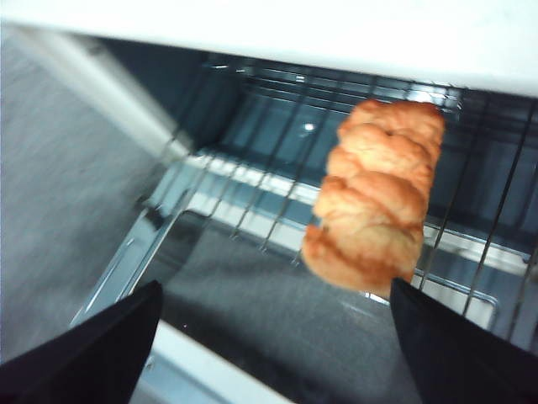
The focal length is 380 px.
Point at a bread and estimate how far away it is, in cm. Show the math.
Pixel: (371, 206)
Edge pixels: (323, 179), (427, 205)
Apparent size = √((427 − 323)² + (205 − 179)²) = 107 px
Physical size ≈ 5.3 cm
Distance from the camera = focal length × physical size ÷ apparent size = 380 × 5.3 ÷ 107 = 18.8 cm
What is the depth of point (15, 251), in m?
0.411
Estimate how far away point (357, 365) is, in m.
0.258
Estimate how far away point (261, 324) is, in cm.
29.1
